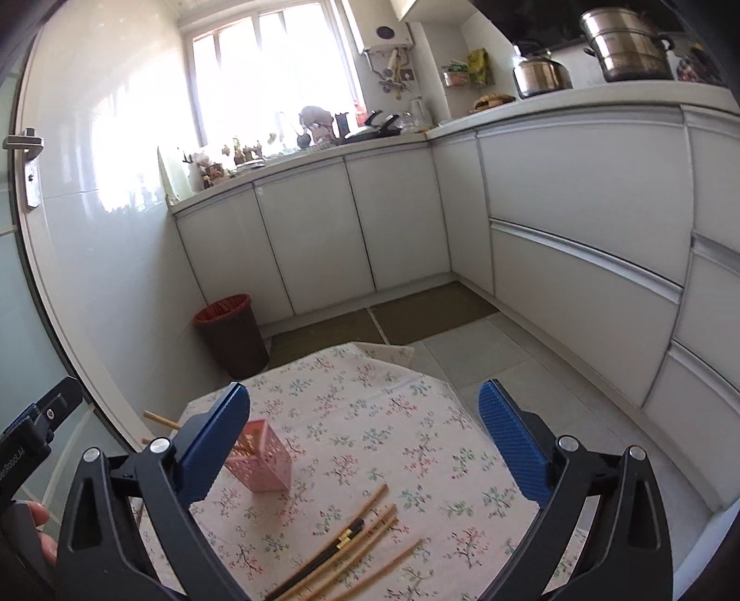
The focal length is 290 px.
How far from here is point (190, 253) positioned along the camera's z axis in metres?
1.109

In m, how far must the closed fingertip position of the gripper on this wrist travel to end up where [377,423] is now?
0.356

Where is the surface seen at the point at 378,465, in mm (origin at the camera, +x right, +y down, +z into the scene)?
(19, 233, 373)

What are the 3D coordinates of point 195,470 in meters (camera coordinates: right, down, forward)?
(-0.050, 0.049, 0.063)

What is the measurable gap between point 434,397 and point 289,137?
5.670 ft

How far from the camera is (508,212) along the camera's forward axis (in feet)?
2.624

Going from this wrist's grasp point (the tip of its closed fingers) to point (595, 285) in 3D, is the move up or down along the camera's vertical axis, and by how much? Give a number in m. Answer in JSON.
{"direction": "up", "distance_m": 0.088}

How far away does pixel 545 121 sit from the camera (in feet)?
1.583

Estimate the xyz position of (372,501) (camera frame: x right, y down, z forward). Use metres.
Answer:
(0.009, 0.259, 0.316)

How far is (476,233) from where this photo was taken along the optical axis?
3.430 ft

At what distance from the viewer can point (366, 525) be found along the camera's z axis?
28.7 centimetres

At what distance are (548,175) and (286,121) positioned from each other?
1.587 meters

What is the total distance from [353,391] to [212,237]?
3.217ft

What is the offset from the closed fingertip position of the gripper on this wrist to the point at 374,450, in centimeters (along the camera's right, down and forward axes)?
(1.4, 18.4, 27.1)

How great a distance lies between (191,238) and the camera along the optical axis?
3.557ft

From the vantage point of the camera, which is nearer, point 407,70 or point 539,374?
point 539,374

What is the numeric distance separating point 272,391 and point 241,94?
187.2 centimetres

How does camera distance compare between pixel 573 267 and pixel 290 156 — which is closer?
pixel 573 267

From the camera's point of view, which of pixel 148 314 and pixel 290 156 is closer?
pixel 148 314

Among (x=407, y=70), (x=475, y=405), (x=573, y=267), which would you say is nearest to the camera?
(x=573, y=267)

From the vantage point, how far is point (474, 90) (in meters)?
1.196

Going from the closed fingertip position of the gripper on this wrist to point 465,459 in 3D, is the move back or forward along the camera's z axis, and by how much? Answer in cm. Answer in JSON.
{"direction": "forward", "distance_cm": 21.4}

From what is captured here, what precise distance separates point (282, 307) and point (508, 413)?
129.9 centimetres

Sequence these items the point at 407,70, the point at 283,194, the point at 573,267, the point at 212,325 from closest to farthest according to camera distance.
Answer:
the point at 573,267 → the point at 212,325 → the point at 283,194 → the point at 407,70

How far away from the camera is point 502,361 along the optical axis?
0.857 meters

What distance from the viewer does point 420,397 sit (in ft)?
1.571

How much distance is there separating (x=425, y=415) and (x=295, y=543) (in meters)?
0.286
